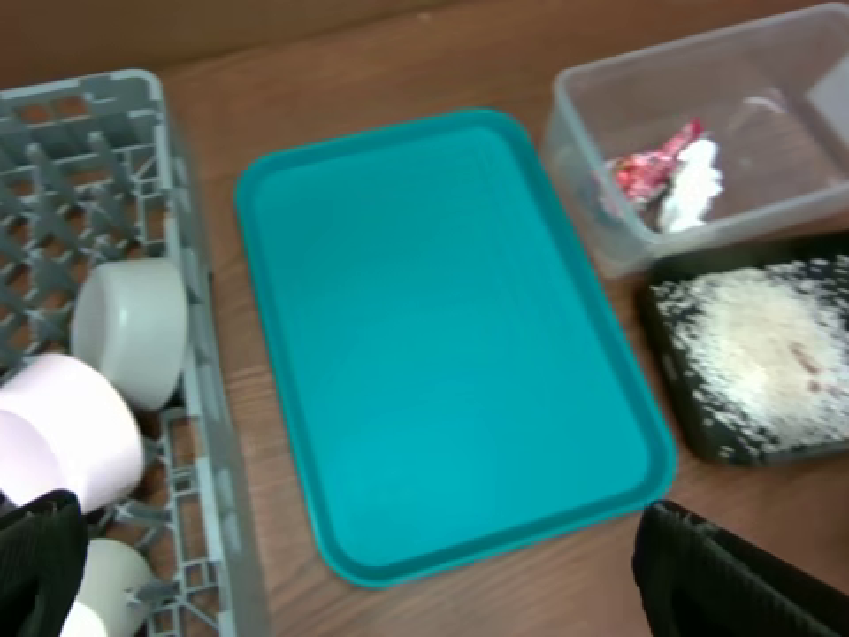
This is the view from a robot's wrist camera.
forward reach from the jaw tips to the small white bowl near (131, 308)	28 cm
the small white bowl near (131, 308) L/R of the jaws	left
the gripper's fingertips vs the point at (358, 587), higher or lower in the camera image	higher
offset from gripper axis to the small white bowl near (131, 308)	16 cm to the left, 9 cm down
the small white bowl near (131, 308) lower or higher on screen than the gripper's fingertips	higher
